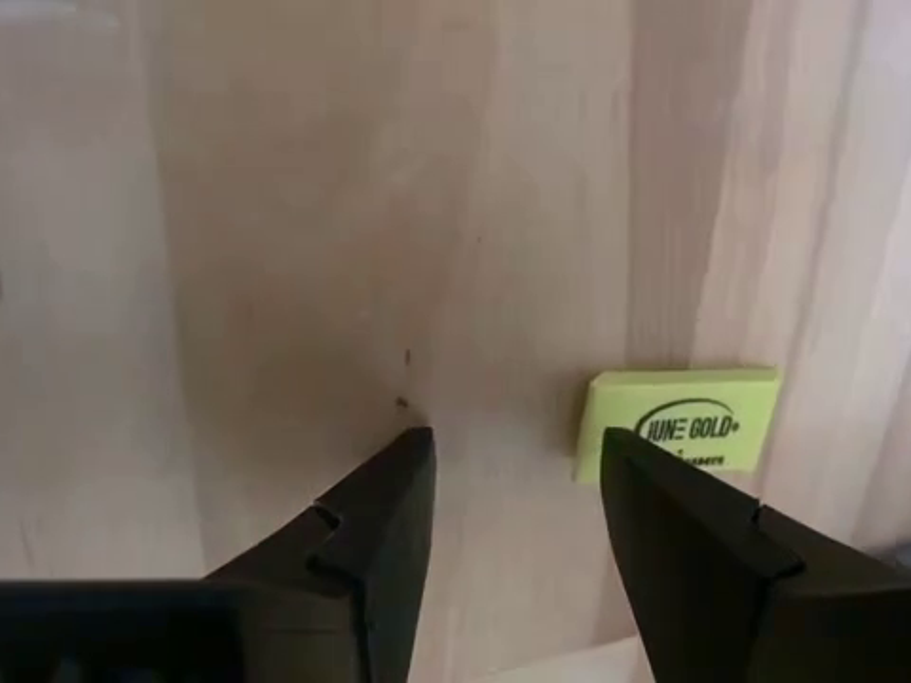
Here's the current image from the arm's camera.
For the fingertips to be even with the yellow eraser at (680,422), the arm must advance 1 cm.
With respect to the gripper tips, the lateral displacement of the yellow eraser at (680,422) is 3 cm to the right.
